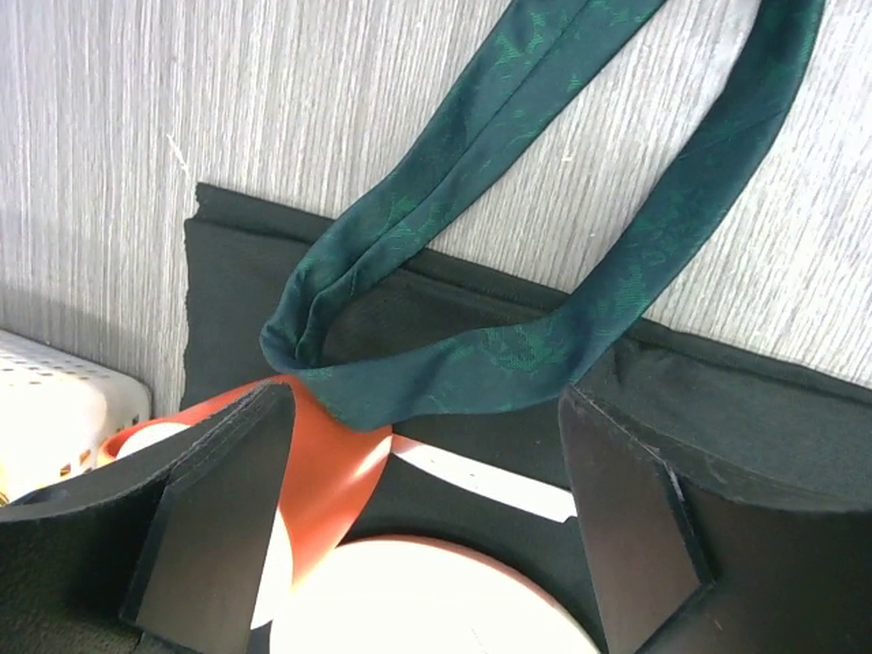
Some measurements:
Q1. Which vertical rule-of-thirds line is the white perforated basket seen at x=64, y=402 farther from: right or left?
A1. Right

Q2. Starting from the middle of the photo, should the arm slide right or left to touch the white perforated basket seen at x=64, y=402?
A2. Left

